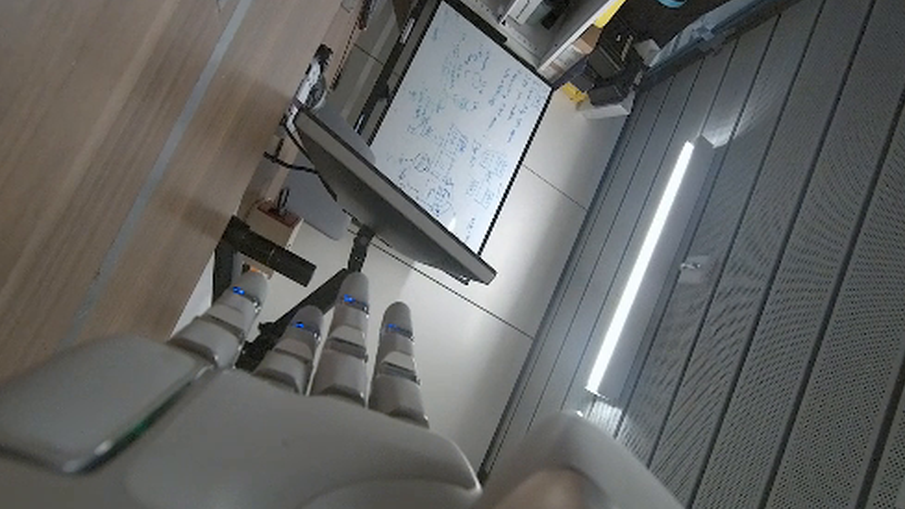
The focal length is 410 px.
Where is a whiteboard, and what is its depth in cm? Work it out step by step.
Location: (463, 111)
Edges: (394, 94), (520, 156)
Size in the image = √((520 - 394)² + (156 - 94)²) = 140 px
Real size ≈ 75.7 cm
Depth = focal length · real size / size in the image = 410 · 75.7 / 140 = 221.7 cm
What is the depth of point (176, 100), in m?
0.265
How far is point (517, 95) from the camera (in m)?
2.286
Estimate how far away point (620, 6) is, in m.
2.215
